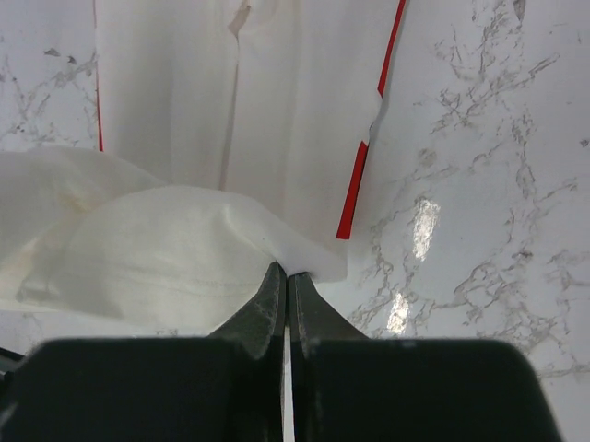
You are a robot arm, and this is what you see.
Depth check: which is nearer the camera, the point at (270,204) or the point at (392,28)? the point at (392,28)
What's farther from the viewpoint: the point at (547,81) or the point at (76,317)? the point at (76,317)
How far does the point at (105,165) lie from the point of view of this shot, in millimeters? 185 mm
Now find how far the point at (105,165) is from the point at (466,17). Use millimeters. 239 mm
